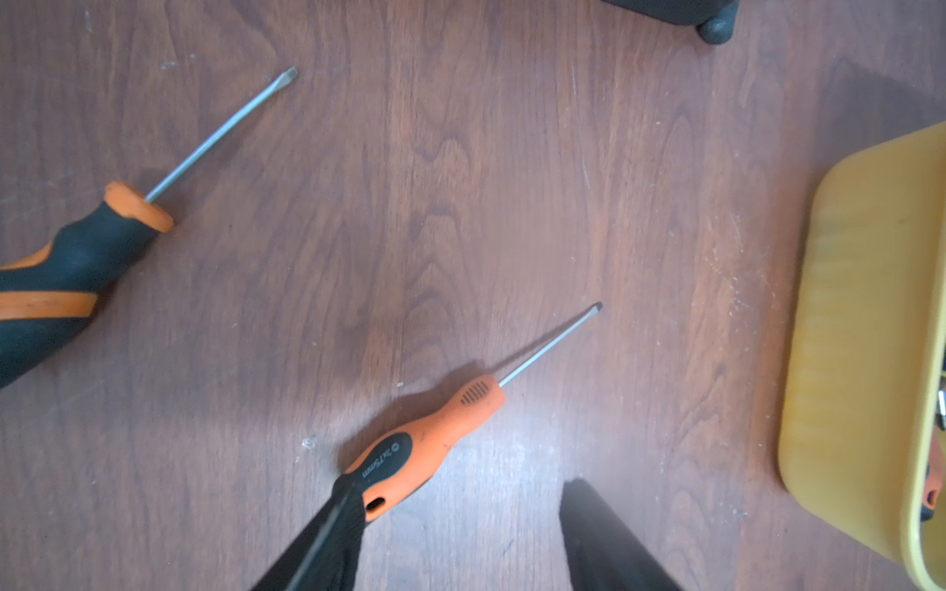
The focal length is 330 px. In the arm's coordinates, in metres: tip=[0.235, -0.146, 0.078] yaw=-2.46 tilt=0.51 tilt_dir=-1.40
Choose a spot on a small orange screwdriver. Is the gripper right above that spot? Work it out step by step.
Small orange screwdriver: pixel (424, 441)
Spot straight below the gripper: (434, 425)
Error right in the picture ≈ -0.005 m
Error up in the picture ≈ -0.004 m
Picture right, in the arm's axes = (cos(yaw), sin(yaw)) = (cos(-2.46), sin(-2.46)) = (-0.777, -0.630)
Picture up, in the arm's axes = (-sin(yaw), cos(yaw)) = (0.630, -0.777)
Move = error right × picture right + error up × picture up = -0.005 × (-0.777, -0.630) + (-0.004) × (0.630, -0.777) = (0.001, 0.006) m
New position = tip + move = (0.235, -0.146) + (0.001, 0.006) = (0.236, -0.140) m
Distance to move = √(0.001² + 0.006²) = 0.006 m
Lined up (within 0.02 m)? 0.006 < 0.02, so yes
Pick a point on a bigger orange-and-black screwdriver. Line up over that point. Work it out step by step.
Bigger orange-and-black screwdriver: pixel (77, 255)
Spot straight below the gripper: (434, 425)
Error right in the picture ≈ -0.119 m
Error up in the picture ≈ 0.067 m
Picture right, in the arm's axes = (cos(yaw), sin(yaw)) = (cos(-2.46), sin(-2.46)) = (-0.777, -0.630)
Picture up, in the arm's axes = (-sin(yaw), cos(yaw)) = (0.630, -0.777)
Move = error right × picture right + error up × picture up = -0.119 × (-0.777, -0.630) + 0.067 × (0.630, -0.777) = (0.135, 0.023) m
New position = tip + move = (0.235, -0.146) + (0.135, 0.023) = (0.370, -0.123) m
Distance to move = √(0.135² + 0.023²) = 0.137 m
Lined up to begin with (within 0.02 m)? 0.137 ≥ 0.02, so no
